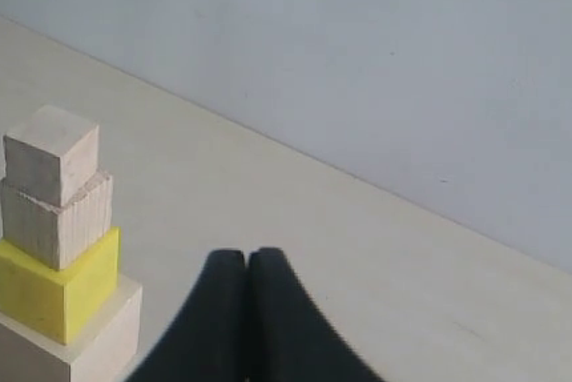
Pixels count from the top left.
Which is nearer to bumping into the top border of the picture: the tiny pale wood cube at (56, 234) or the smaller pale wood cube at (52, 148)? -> the smaller pale wood cube
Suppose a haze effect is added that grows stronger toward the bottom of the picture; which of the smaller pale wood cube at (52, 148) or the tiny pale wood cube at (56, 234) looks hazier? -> the tiny pale wood cube
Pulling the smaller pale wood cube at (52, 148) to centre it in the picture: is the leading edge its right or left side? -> right
